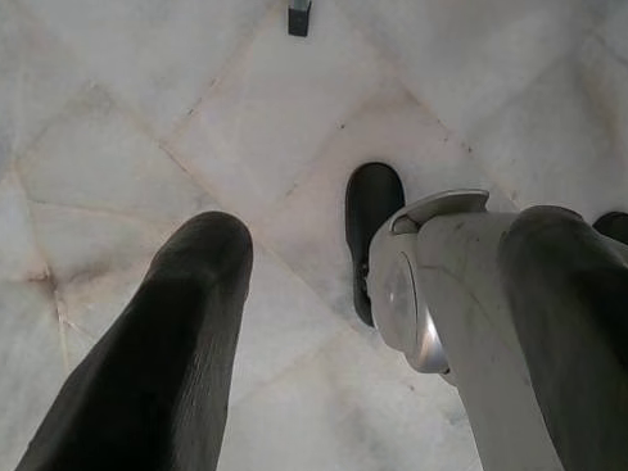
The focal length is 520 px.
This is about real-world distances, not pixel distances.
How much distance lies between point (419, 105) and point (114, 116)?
35.3 cm

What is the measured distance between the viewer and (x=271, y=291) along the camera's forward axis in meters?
0.628

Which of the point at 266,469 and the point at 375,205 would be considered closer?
the point at 375,205

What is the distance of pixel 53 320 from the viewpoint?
0.642 metres

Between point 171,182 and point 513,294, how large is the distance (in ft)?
1.842

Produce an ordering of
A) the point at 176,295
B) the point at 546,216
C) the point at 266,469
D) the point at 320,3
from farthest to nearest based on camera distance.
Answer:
1. the point at 266,469
2. the point at 320,3
3. the point at 546,216
4. the point at 176,295

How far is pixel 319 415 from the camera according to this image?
64.6 cm

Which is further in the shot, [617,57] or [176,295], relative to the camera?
[617,57]

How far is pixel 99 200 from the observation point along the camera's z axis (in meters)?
0.619

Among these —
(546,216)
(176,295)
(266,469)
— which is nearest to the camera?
(176,295)

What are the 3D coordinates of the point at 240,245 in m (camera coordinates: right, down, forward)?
(-0.014, 0.002, 0.099)

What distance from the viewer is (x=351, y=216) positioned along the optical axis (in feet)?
1.935

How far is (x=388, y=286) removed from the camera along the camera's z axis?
0.393 m

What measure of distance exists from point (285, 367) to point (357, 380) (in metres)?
0.090

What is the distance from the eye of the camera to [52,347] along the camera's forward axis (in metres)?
0.647

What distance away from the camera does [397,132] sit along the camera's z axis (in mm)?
598

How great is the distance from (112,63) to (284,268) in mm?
309

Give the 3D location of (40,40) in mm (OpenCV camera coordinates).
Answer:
(-310, -222, 588)

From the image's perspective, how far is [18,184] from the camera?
24.32 inches

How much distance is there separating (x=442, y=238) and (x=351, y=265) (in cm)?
36.4

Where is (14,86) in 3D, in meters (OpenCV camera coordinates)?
(-0.343, -0.171, 0.598)

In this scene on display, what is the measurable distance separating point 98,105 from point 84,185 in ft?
0.311

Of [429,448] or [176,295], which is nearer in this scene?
[176,295]
